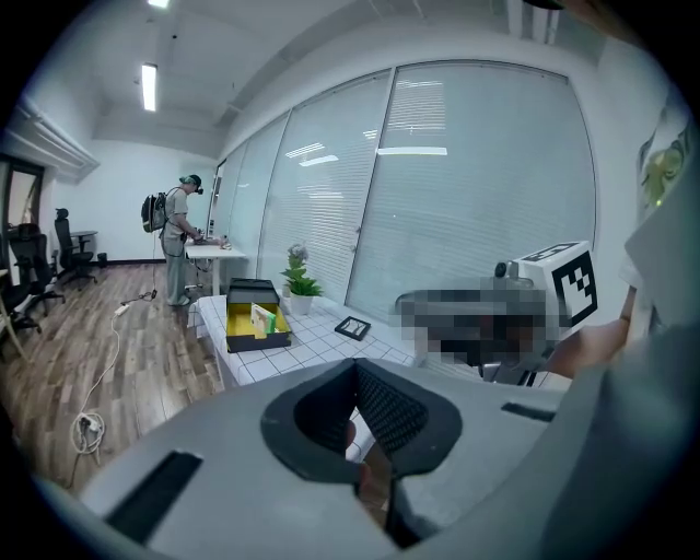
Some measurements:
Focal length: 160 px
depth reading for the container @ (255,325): 0.518 m
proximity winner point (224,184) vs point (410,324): point (410,324)
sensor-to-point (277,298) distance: 0.658 m
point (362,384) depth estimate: 0.093 m
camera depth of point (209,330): 0.484 m
